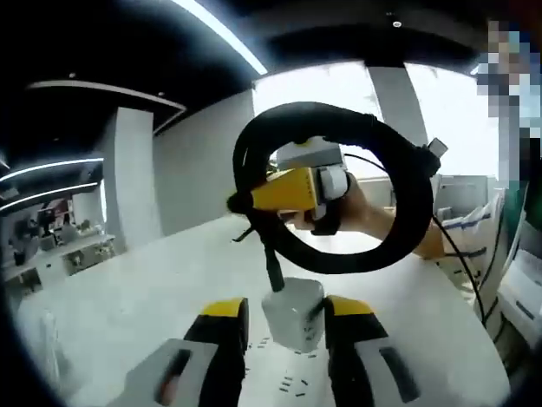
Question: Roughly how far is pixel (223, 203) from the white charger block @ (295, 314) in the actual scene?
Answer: Straight line: 269.0 cm.

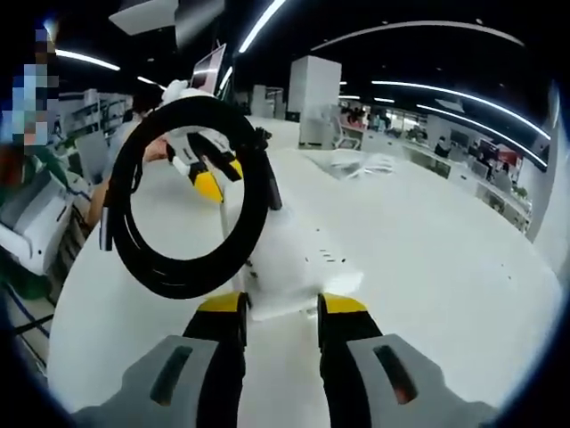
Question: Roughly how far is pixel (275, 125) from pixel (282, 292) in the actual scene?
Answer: Straight line: 201.3 cm.

